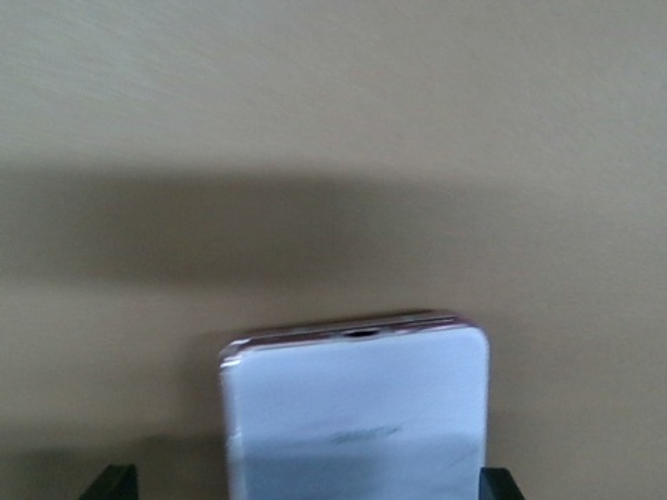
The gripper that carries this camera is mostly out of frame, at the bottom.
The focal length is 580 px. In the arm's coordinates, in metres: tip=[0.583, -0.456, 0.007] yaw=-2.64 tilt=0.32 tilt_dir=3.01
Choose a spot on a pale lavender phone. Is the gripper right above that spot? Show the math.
Pale lavender phone: at (356, 470)
Going straight down, the gripper lands at: (309, 480)
Error right in the picture ~ 0.011 m
Error up in the picture ~ 0.005 m
Picture right, in the arm's axes = (cos(yaw), sin(yaw)) = (cos(-2.64), sin(-2.64)) = (-0.877, -0.481)
Picture up, in the arm's axes = (-sin(yaw), cos(yaw)) = (0.481, -0.877)
Move = error right * picture right + error up * picture up = 0.011 * (-0.877, -0.481) + 0.005 * (0.481, -0.877) = (-0.007, -0.010) m
Target = tip + move = (0.583, -0.456) + (-0.007, -0.010) = (0.576, -0.466) m
Length of the move = sqrt((-0.007)**2 + (-0.010)**2) = 0.012 m
Lined up (within 0.02 m)? 0.012 < 0.02, so yes
